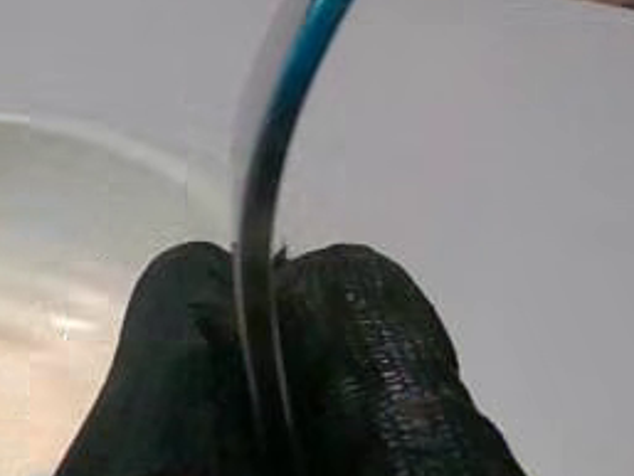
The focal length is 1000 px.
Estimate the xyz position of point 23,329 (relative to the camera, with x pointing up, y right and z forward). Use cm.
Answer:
(-2.8, -9.0, 29.7)

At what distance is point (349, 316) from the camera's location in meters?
0.08

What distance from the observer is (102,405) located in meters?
0.07

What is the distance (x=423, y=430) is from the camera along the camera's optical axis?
0.225 feet

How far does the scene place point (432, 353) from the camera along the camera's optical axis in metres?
0.08

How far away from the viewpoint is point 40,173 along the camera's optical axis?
0.31 m

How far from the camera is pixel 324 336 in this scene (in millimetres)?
78

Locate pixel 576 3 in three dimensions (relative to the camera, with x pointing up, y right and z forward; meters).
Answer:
(0.158, 0.172, 0.695)

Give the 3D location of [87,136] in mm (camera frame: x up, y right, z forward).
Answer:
(32, -72, 307)

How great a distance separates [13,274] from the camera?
0.31 meters

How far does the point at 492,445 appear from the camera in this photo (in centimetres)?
7.1

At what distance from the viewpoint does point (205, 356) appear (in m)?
0.07
